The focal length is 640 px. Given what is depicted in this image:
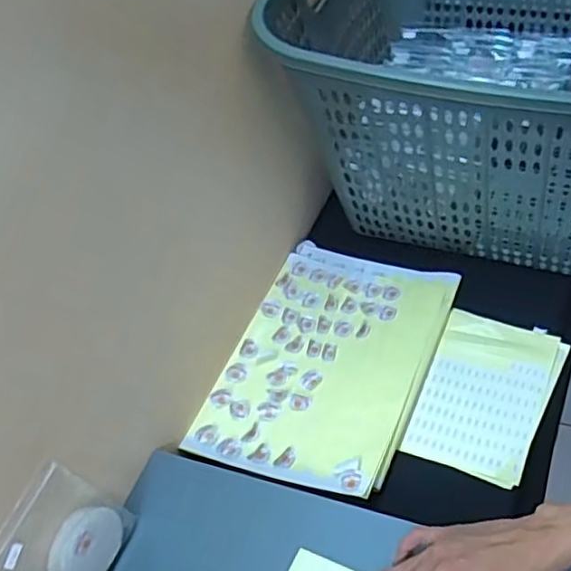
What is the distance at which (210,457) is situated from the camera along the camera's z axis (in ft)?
2.562

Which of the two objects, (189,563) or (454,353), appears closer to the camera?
(189,563)

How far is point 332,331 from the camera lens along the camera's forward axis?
0.872 m

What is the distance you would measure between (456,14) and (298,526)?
820mm

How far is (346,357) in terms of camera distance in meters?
0.834

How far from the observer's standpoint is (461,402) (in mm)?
768

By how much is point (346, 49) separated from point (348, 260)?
315 millimetres

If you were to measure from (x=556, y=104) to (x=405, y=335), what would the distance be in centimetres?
35.8

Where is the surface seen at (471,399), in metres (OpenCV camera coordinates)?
(0.233, 0.143, 0.766)

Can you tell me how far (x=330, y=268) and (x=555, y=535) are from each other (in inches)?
21.13

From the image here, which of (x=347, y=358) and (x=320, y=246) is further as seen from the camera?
(x=320, y=246)

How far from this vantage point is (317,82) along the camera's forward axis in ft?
2.388

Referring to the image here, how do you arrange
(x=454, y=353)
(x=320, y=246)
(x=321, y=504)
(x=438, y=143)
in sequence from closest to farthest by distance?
(x=321, y=504) < (x=438, y=143) < (x=454, y=353) < (x=320, y=246)

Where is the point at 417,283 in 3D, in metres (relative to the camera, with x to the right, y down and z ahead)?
(0.190, -0.002, 0.891)

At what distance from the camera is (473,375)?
0.788m

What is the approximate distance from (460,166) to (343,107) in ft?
0.494

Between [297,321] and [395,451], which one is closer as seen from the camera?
[395,451]

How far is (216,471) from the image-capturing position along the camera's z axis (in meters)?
0.708

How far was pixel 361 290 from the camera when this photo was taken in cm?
91.0

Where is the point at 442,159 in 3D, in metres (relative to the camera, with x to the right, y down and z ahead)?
(0.189, -0.148, 0.749)

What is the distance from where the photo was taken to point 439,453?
2.398 feet

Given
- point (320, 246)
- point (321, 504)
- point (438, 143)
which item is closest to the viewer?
point (321, 504)

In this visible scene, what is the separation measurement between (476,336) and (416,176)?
0.223 m
